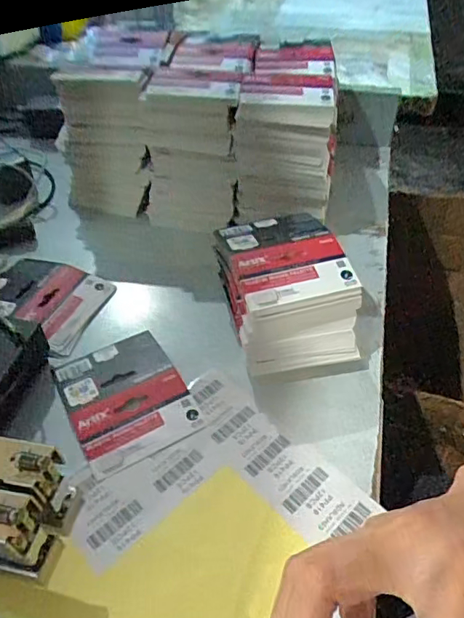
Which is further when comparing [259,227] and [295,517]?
[259,227]

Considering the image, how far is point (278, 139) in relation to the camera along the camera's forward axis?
537 mm

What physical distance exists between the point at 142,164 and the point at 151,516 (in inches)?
16.20

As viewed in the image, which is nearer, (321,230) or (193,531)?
(193,531)

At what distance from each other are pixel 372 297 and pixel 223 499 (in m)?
0.265

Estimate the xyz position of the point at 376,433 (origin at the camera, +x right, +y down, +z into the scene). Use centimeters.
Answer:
(12.0, 10.4, 41.3)

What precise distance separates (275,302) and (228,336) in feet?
0.319

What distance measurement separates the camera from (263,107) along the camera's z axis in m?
0.534

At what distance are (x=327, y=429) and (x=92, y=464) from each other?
19.5cm

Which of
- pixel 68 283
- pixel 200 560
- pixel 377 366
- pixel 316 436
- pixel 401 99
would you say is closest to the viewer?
pixel 200 560

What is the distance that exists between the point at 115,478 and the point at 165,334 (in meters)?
0.155

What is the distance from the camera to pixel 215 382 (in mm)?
453

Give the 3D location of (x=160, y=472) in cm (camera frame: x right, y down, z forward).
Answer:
(-5.7, 13.0, 39.1)

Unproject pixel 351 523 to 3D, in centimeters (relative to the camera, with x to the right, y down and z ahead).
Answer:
(8.8, 15.7, 36.2)

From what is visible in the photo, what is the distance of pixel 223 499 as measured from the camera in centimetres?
37.6

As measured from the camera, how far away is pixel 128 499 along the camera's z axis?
37.6 centimetres

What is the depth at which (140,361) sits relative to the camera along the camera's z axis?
463 mm

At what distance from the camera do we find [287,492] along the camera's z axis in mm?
379

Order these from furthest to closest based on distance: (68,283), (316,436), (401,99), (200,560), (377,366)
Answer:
1. (401,99)
2. (68,283)
3. (377,366)
4. (316,436)
5. (200,560)

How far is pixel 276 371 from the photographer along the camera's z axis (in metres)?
0.443

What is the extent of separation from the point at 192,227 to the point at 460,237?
553 millimetres

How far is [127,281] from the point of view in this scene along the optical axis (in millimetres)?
560

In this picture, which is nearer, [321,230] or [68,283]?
[321,230]
